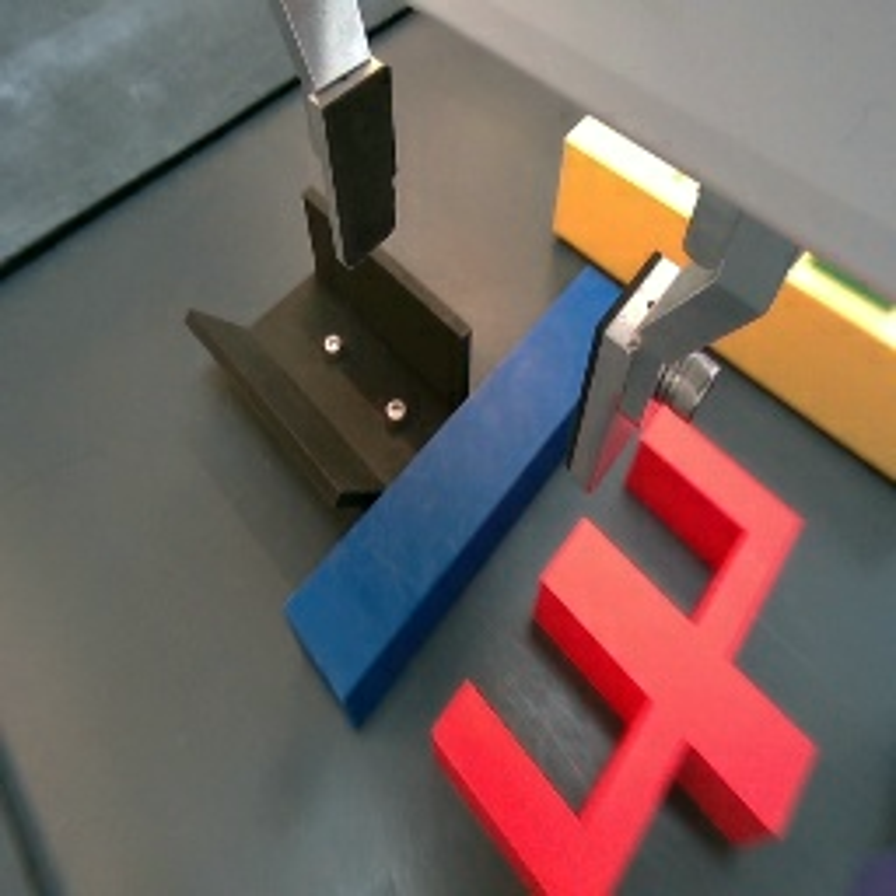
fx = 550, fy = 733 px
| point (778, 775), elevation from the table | 30 mm |
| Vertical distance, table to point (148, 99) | 28 mm |
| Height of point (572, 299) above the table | 36 mm |
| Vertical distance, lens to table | 233 mm |
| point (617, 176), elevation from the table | 51 mm |
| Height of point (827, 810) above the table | 0 mm |
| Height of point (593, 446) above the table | 121 mm |
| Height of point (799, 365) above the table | 23 mm |
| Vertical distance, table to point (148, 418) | 0 mm |
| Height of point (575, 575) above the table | 30 mm |
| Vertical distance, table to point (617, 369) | 143 mm |
